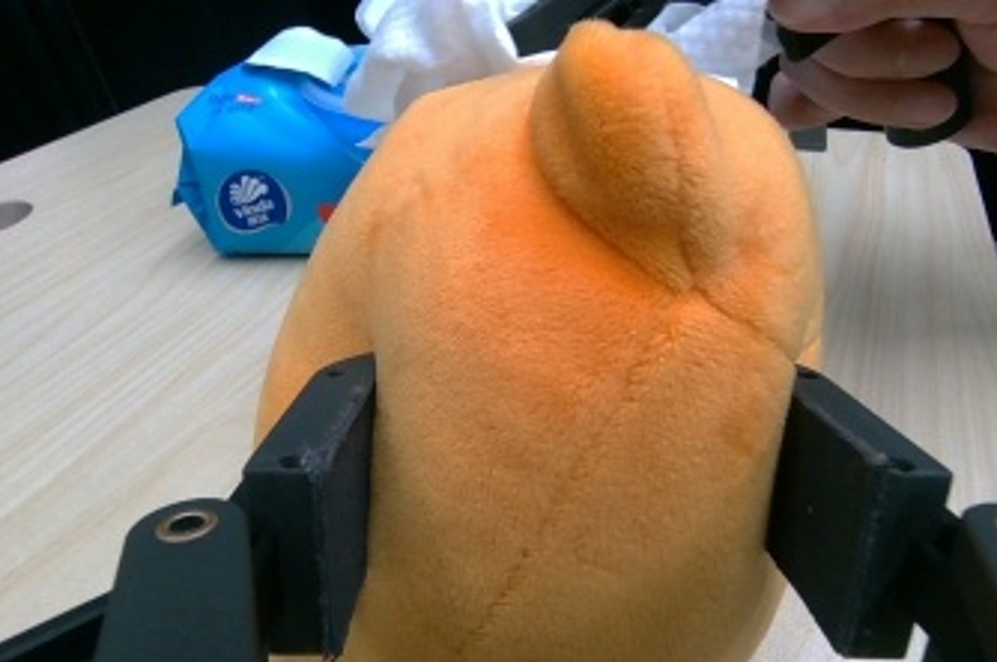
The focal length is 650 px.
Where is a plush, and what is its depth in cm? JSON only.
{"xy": [562, 266], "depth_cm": 7.6}
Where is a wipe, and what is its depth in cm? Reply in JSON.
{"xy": [273, 159], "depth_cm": 28.0}
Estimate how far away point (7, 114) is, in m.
1.661
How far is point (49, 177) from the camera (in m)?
0.427
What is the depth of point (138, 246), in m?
0.337
